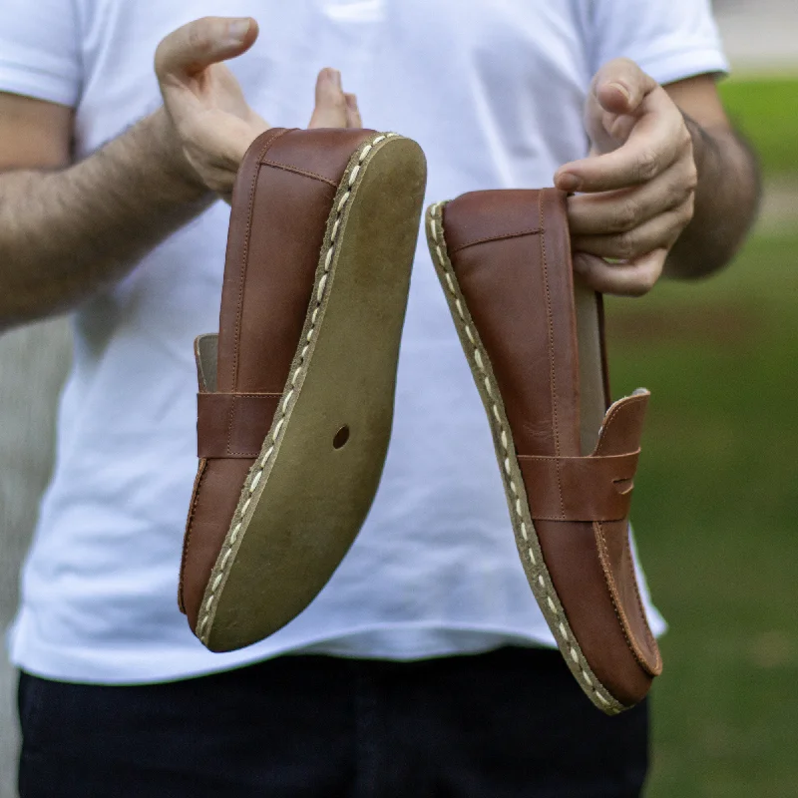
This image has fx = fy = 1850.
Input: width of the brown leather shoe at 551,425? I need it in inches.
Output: Maybe 3.2 in.
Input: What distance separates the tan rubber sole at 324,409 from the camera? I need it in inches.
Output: 37.4 in.
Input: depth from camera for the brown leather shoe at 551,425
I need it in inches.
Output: Estimated at 37.9 in.
